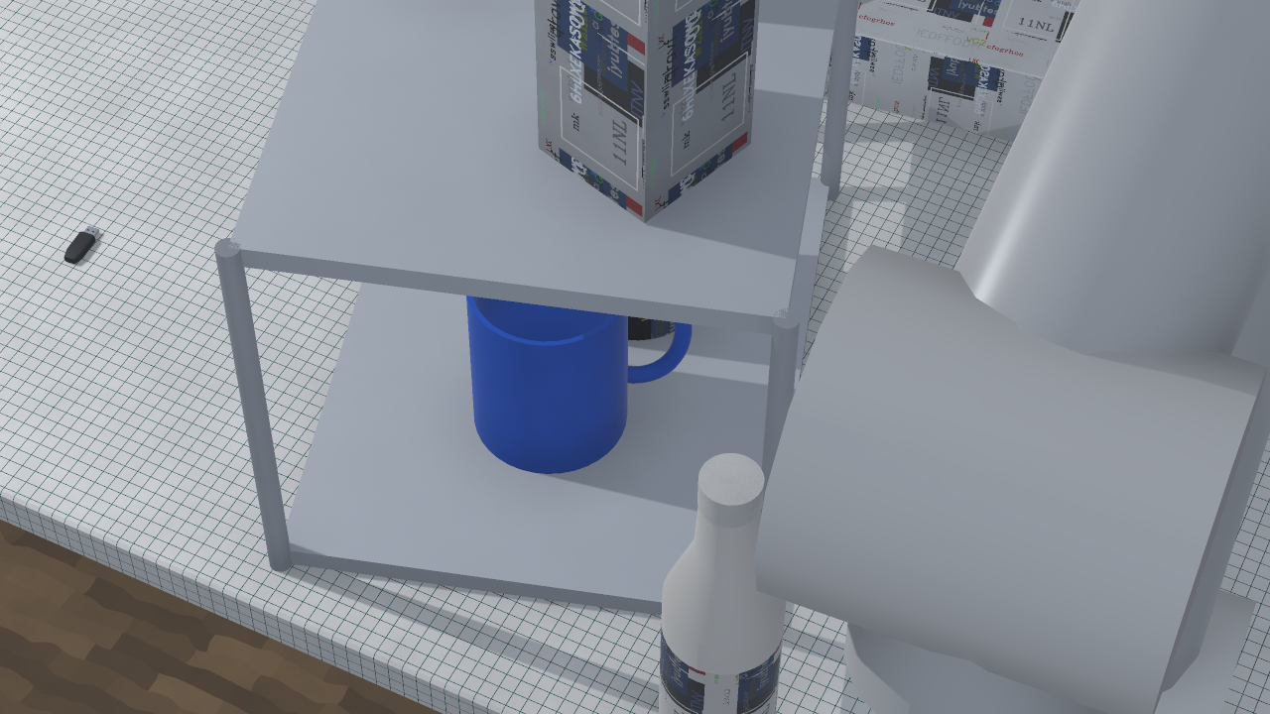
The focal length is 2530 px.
how far the surface at [224, 375] from the bottle at [721, 604]
My estimate is 0.42 metres.

How far into the scene is the plug at [80, 245], counting from the camera?
Its depth is about 1.54 metres.

Give the depth of the mug at [554, 382] relative to the camera.
The depth is 1.36 metres.

Which one is more in the foreground, the surface at [539, 442] or the bottle at [721, 604]?
It's the bottle at [721, 604].

So how far away from us is the surface at [68, 420] in this picture?
1.46 metres, roughly.

How far does the surface at [463, 103] lie from the point of view of this shot?
Roughly 1.27 metres.

From the surface at [280, 3], how far is the plug at [80, 245]?
They're about 0.25 metres apart.

